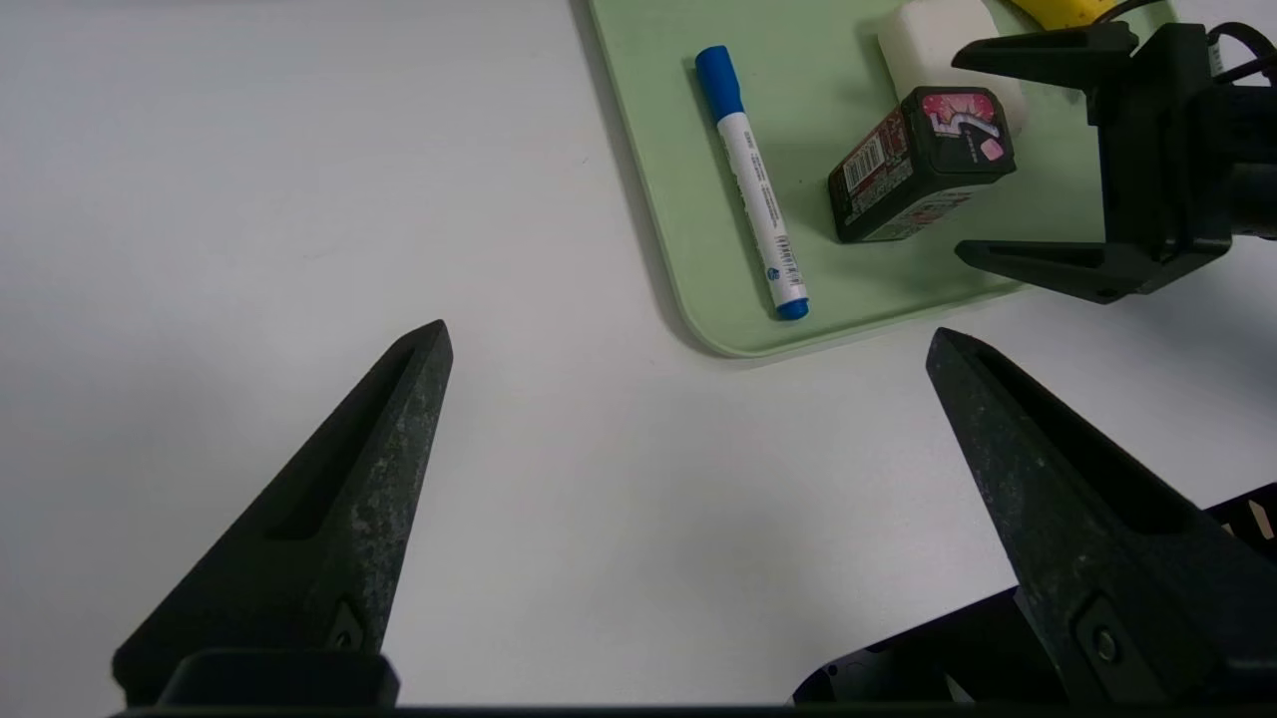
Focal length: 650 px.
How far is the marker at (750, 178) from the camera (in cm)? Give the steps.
Physical size: about 14.5 cm
Edges: (707, 48), (798, 318)
Size in pixels = sqrt((798 - 707)^2 + (318 - 48)^2) = 285 px
Depth = focal length * physical size / size in pixels = 650 * 14.5 / 285 = 33.1 cm
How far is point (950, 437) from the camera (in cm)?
32.8
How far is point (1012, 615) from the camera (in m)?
0.334
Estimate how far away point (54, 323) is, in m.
0.255
